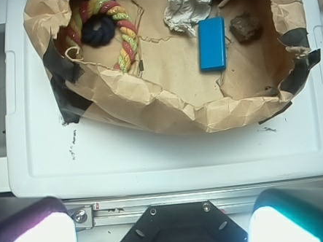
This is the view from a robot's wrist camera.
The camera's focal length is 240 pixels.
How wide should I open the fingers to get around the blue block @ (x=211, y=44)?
0.031 m.
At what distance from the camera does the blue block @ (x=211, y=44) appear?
0.281 m.
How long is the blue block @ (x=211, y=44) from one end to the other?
0.064 m.
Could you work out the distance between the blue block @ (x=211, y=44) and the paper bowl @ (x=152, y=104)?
0.140 m.
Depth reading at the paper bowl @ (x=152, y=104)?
0.189 m.
